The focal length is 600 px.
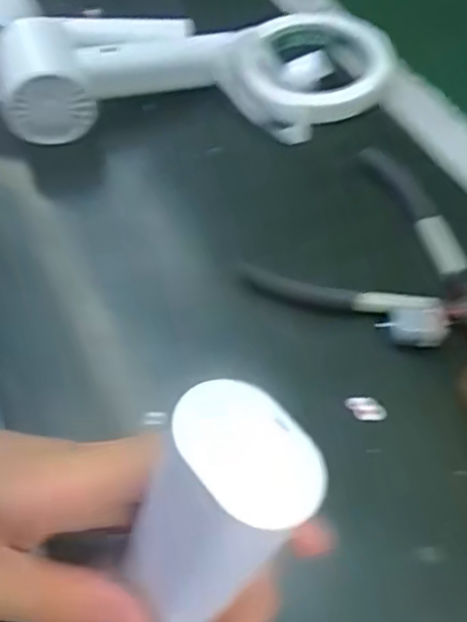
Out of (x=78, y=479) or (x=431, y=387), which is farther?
(x=431, y=387)

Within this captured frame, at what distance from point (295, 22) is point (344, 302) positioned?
240 mm

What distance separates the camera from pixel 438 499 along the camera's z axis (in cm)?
27.5

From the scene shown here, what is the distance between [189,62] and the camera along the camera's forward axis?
0.405 metres

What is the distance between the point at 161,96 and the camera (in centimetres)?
41.8

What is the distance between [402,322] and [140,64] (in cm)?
24.1

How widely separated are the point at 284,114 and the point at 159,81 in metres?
0.087

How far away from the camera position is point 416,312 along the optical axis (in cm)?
31.1

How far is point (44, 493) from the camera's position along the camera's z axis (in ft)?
0.542

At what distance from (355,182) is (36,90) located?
0.205 meters

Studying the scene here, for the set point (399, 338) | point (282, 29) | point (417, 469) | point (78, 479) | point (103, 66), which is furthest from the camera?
point (282, 29)

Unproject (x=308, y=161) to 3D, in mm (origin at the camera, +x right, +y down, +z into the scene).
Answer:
(49, -97, 400)

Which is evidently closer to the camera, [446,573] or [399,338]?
[446,573]

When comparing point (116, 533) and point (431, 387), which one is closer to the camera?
point (116, 533)

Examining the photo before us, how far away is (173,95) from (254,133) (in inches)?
2.51

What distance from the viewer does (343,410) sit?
0.301 m

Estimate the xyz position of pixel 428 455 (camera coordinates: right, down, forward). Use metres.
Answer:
(0.093, 0.069, 0.286)

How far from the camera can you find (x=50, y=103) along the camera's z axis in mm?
376

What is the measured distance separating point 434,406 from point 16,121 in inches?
12.82

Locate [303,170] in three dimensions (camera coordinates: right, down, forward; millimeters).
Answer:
(46, -93, 408)

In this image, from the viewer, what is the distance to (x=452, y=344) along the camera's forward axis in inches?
12.05

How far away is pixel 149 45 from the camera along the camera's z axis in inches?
15.74

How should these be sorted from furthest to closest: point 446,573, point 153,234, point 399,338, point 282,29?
1. point 153,234
2. point 282,29
3. point 399,338
4. point 446,573
